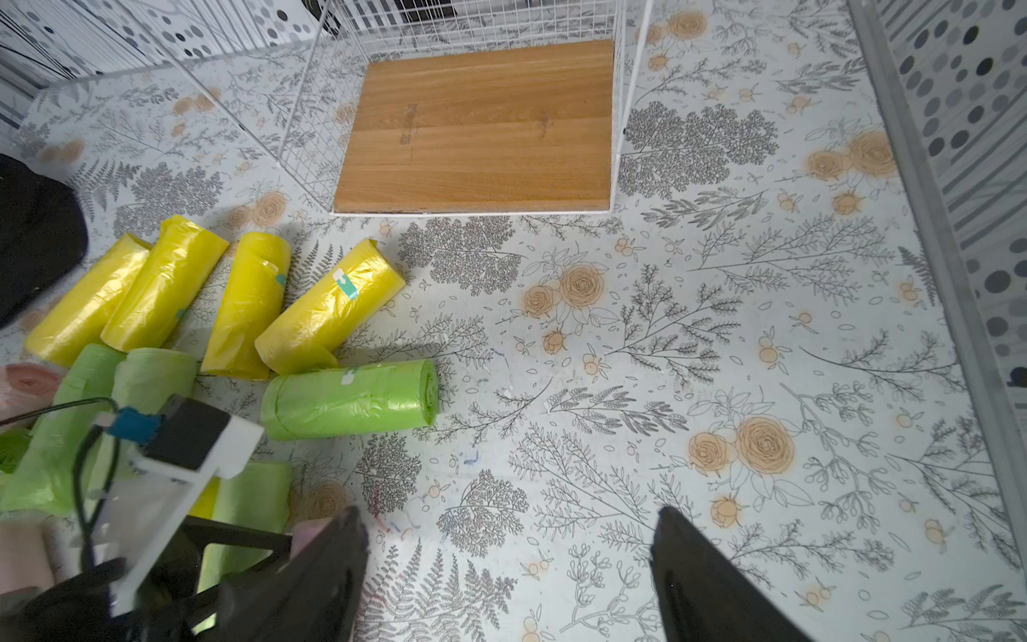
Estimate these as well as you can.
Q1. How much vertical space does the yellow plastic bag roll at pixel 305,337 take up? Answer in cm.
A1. about 5.0 cm

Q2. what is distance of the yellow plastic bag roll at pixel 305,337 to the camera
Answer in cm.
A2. about 31.3 cm

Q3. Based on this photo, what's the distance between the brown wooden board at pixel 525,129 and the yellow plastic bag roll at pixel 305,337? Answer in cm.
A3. about 28.3 cm

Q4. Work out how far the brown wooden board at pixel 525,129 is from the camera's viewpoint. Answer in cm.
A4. about 37.0 cm

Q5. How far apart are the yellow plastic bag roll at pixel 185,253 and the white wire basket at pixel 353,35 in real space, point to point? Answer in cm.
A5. about 33.7 cm

